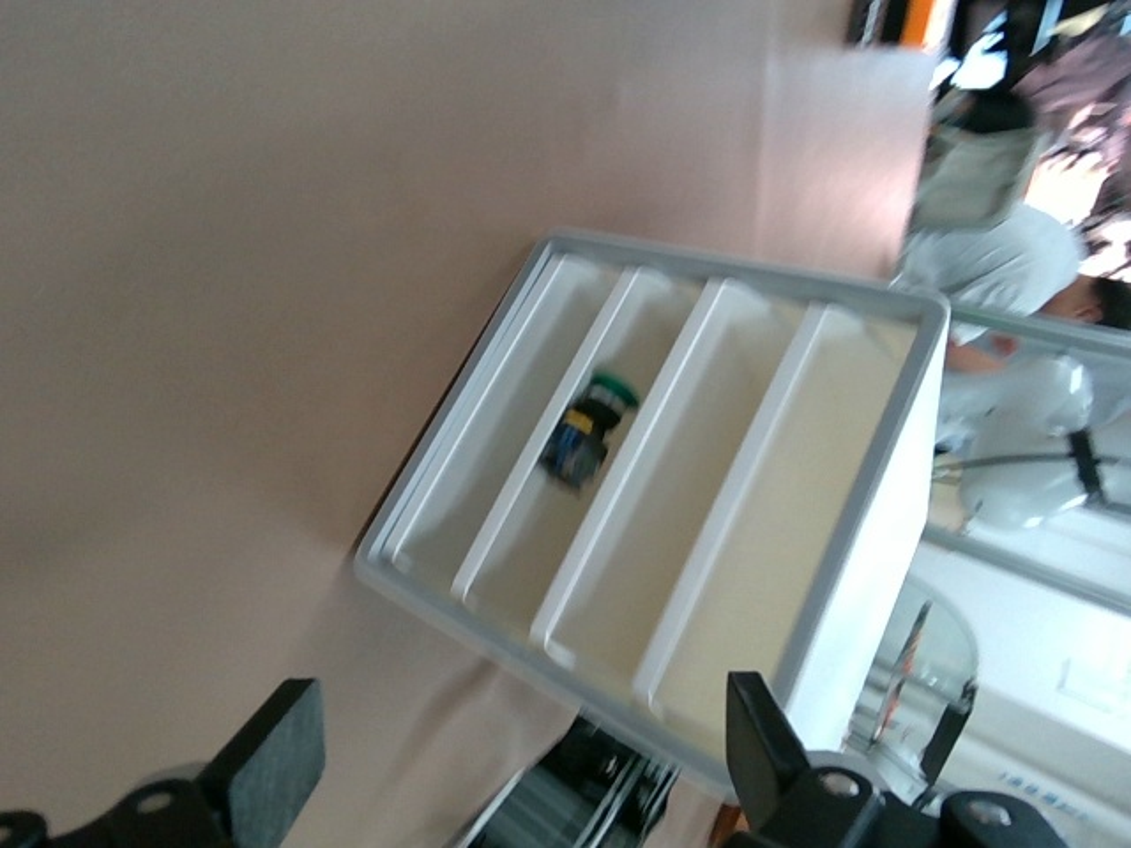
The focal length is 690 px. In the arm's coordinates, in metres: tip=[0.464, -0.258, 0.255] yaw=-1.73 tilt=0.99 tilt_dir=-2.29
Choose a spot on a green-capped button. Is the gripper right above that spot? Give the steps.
Green-capped button: pixel (584, 430)
Where the gripper would land: (80, 389)
Offset right in the picture ~ 0.227 m
Offset up in the picture ~ -0.093 m
Picture right, in the arm's axes = (cos(yaw), sin(yaw)) = (cos(-1.73), sin(-1.73)) = (-0.159, -0.987)
Picture up, in the arm's axes = (-sin(yaw), cos(yaw)) = (0.987, -0.159)
Move = offset right * picture right + offset up * picture up = 0.227 * (-0.159, -0.987) + (-0.093) * (0.987, -0.159) = (-0.128, -0.209) m
New position = tip + move = (0.464, -0.258) + (-0.128, -0.209) = (0.336, -0.467) m
Length of the move = sqrt((-0.128)**2 + (-0.209)**2) = 0.245 m
Lined up (within 0.02 m)? 0.245 >= 0.02, so no
